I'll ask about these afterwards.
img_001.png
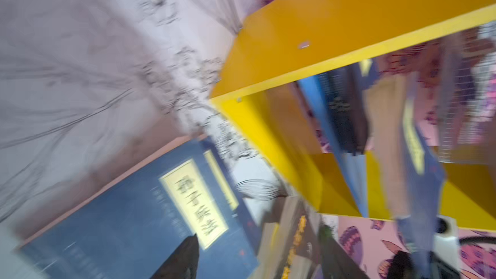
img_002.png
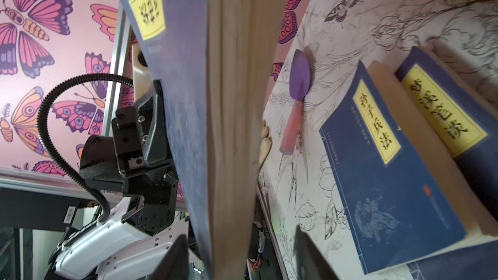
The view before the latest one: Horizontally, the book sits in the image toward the left.
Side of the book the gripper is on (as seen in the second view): left
